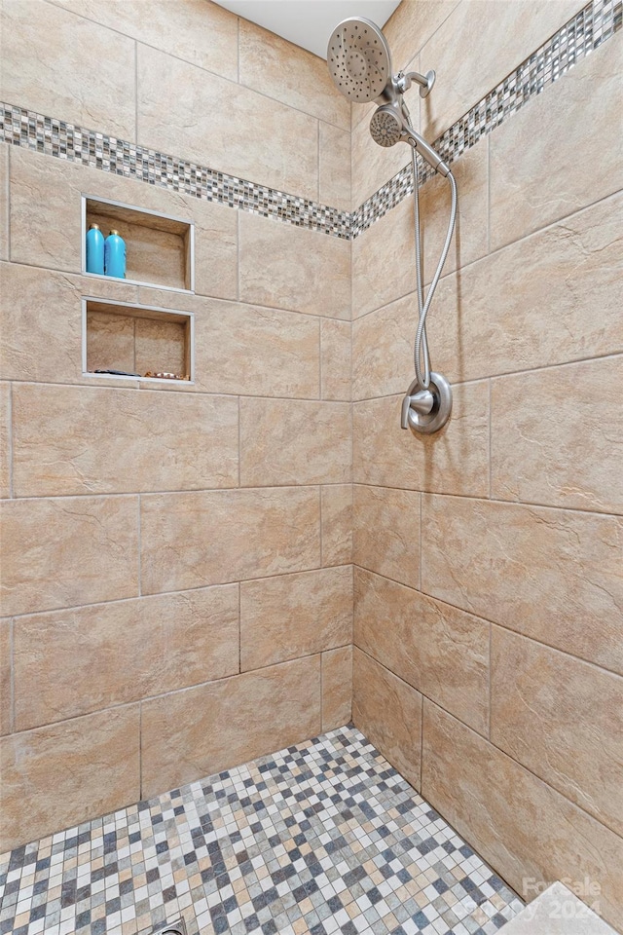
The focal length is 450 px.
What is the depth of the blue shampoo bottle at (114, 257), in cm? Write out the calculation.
Endpoints: (115, 230), (115, 278)
Physical span ≈ 13.0 cm
Span in the image = 278 - 230 = 48 px
Distance from the camera = focal length × physical span / span in the image = 450 × 13.0 / 48 = 121.9 cm
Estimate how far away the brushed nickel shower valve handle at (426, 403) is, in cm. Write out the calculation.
Endpoints: (431, 372), (431, 435)
Physical span ≈ 16.9 cm
Span in the image = 435 - 372 = 63 px
Distance from the camera = focal length × physical span / span in the image = 450 × 16.9 / 63 = 120.7 cm
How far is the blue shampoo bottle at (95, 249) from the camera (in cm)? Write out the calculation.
Endpoints: (95, 223), (95, 274)
Physical span ≈ 13.4 cm
Span in the image = 274 - 223 = 51 px
Distance from the camera = focal length × physical span / span in the image = 450 × 13.4 / 51 = 118.2 cm
